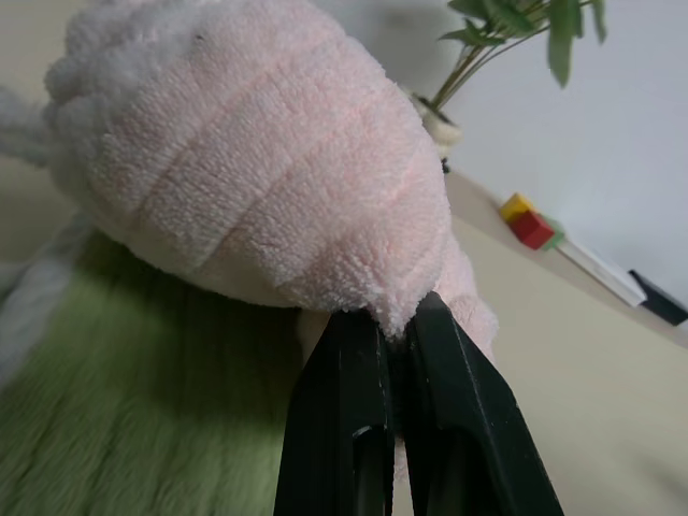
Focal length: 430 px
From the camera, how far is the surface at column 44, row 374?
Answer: Approximately 8.7 cm.
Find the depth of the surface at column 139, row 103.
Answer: Approximately 7.4 cm.
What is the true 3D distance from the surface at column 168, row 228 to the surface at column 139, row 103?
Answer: Approximately 2.2 cm.
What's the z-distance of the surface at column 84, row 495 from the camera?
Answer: Approximately 8.0 cm.
